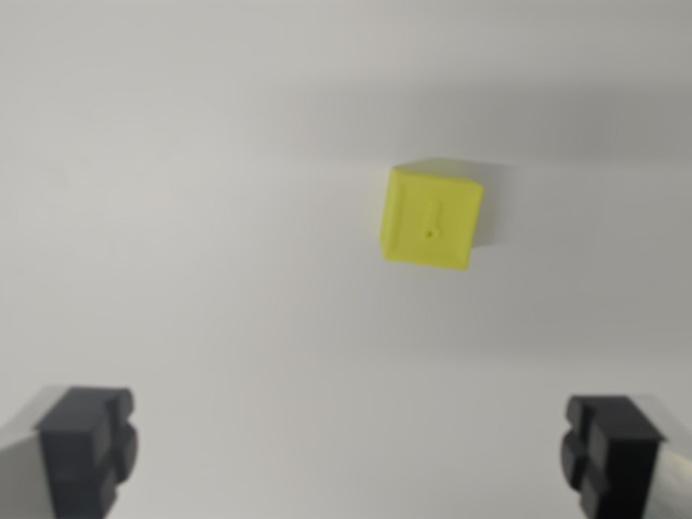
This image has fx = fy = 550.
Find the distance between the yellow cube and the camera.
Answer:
33.7 centimeters
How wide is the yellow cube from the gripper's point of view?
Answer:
5.6 centimeters
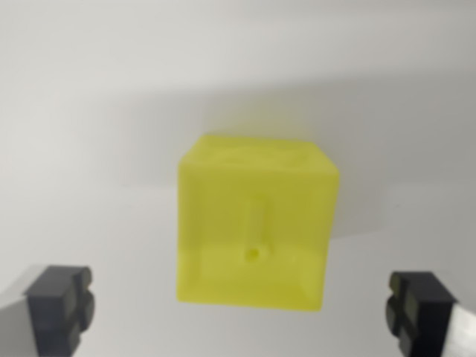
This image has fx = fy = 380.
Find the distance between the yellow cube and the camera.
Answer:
13.4 centimeters
